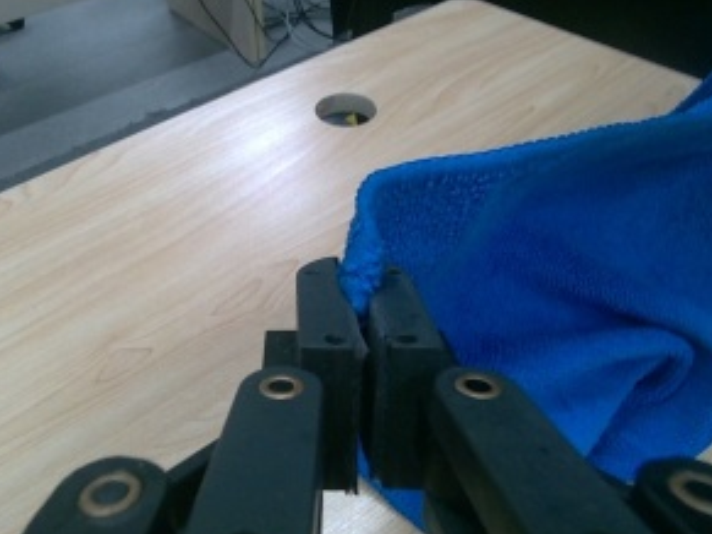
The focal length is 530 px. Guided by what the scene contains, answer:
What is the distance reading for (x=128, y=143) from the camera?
0.390 metres

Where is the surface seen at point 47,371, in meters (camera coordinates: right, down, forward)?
(-0.160, 0.054, 0.258)

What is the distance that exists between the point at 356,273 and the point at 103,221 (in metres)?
0.290

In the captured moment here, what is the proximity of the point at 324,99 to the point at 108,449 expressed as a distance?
12.52 inches

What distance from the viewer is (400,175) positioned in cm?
12.0

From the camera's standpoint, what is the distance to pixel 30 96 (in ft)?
4.787

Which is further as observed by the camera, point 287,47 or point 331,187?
point 287,47

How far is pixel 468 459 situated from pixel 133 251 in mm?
299

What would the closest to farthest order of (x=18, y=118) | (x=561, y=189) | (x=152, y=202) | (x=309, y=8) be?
(x=561, y=189) < (x=152, y=202) < (x=18, y=118) < (x=309, y=8)

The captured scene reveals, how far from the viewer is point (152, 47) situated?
1.672 metres

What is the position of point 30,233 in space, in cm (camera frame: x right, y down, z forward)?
(-21.1, -2.2, 32.2)

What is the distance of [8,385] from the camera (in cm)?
25.1

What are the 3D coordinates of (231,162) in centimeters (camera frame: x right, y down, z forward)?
(-9.1, -7.6, 37.9)

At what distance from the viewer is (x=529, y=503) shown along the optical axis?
5.2 centimetres

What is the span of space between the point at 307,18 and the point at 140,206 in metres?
1.673

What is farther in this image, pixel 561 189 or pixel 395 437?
pixel 561 189

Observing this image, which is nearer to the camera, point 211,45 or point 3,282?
point 3,282

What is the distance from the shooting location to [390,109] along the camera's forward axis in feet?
1.423

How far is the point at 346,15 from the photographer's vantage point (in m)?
1.590

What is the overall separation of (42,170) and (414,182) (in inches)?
55.17

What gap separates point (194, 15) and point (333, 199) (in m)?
1.702

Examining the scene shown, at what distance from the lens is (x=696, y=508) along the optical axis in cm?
5.6

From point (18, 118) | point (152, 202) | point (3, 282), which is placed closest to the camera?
point (3, 282)
